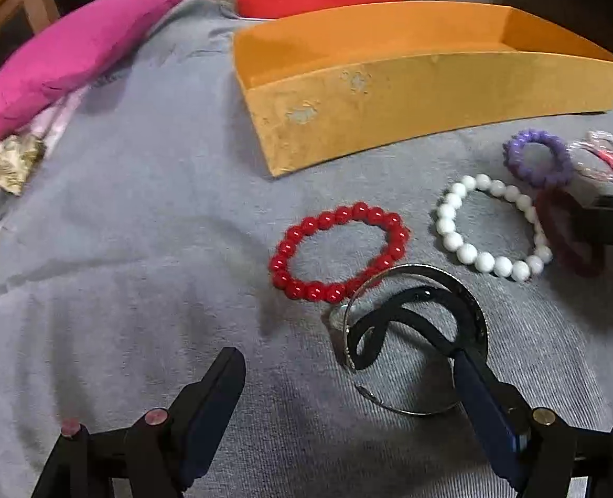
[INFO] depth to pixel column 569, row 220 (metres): 0.14
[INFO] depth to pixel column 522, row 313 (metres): 0.12
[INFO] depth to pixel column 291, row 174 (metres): 0.21
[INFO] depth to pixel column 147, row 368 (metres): 0.14
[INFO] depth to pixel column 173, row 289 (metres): 0.17
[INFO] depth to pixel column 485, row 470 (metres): 0.09
